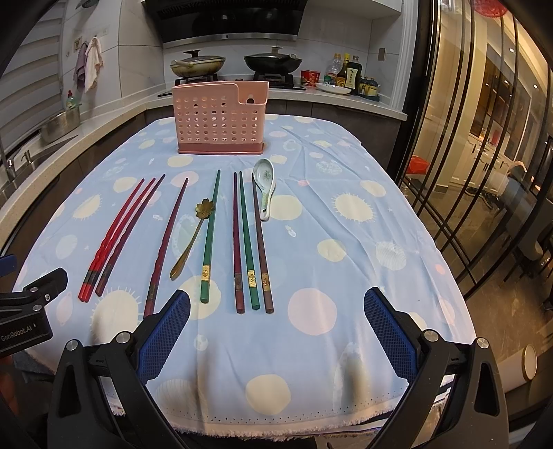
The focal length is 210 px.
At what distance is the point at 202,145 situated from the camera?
0.389 metres

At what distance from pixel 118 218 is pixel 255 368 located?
0.270m

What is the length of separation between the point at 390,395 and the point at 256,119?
0.442 metres

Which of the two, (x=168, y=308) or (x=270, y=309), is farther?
(x=270, y=309)

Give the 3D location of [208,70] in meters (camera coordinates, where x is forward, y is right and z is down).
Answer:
(0.869, -0.376, -0.876)

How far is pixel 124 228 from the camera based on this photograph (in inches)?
9.32

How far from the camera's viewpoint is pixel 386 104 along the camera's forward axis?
97.8 cm

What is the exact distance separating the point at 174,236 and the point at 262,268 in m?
0.115

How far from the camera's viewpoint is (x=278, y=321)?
176 millimetres

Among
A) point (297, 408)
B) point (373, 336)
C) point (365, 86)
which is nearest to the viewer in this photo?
point (297, 408)

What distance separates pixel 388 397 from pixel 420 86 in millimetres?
1309

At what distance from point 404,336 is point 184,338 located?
0.163 metres

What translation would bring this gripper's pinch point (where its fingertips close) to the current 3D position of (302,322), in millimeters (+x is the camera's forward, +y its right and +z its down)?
(46, 20, 43)

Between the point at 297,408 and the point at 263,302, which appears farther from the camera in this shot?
the point at 263,302

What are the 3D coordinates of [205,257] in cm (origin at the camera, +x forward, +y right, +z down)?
(21.5, -7.5, 2.6)

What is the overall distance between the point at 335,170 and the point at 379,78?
1207 millimetres

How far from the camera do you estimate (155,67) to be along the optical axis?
905 millimetres

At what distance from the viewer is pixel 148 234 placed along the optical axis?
234mm

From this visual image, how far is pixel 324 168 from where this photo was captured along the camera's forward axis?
15.19 inches

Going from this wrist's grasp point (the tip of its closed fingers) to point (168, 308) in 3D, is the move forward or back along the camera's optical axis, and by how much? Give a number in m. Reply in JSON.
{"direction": "back", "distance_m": 0.040}

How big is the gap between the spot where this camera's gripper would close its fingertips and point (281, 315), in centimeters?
6.2

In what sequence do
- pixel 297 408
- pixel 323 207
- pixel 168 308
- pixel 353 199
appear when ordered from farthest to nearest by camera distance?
pixel 353 199, pixel 323 207, pixel 297 408, pixel 168 308

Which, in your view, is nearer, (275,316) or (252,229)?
(275,316)

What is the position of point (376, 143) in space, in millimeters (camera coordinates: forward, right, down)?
(1009, 539, -482)

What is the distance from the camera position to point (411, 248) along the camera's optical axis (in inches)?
9.95

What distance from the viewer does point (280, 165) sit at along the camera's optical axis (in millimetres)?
376

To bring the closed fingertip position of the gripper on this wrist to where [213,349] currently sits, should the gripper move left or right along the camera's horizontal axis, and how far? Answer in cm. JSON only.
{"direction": "left", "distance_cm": 5.4}
